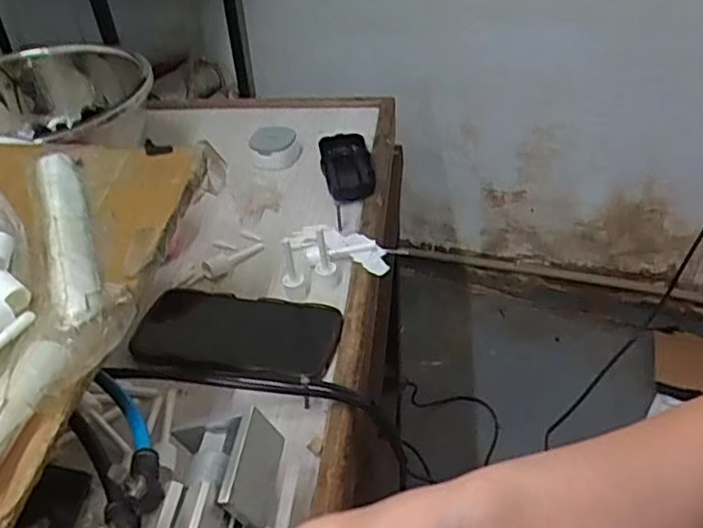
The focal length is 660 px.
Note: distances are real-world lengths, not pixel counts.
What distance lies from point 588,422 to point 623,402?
9.5cm

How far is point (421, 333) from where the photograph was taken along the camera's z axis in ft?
5.10

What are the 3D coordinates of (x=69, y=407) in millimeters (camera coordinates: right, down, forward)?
(-140, 71, 325)

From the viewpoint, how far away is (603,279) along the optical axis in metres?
1.55

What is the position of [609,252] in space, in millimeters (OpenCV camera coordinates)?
(594, -27, 1506)

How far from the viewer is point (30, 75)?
739 millimetres

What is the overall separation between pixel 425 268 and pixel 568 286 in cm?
38.2

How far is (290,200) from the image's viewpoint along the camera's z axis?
714mm

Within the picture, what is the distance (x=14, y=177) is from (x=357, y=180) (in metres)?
0.35

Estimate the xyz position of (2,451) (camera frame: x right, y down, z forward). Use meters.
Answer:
(-0.158, 0.085, 0.296)

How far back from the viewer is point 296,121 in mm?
856

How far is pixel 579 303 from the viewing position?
1.61 meters

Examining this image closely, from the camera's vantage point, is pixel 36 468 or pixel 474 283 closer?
pixel 36 468

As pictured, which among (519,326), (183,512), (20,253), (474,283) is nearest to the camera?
(183,512)

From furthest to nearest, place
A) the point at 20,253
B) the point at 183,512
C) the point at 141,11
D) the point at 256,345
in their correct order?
the point at 141,11
the point at 256,345
the point at 20,253
the point at 183,512

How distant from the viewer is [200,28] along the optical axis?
1433mm

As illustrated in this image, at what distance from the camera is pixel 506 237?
1.64 metres

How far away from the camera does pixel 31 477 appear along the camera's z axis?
300 millimetres

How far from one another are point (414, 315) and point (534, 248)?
1.137 ft

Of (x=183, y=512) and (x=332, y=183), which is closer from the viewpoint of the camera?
(x=183, y=512)

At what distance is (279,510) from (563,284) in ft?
4.32

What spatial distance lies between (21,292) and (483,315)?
1.33 metres

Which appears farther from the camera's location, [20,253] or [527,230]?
[527,230]
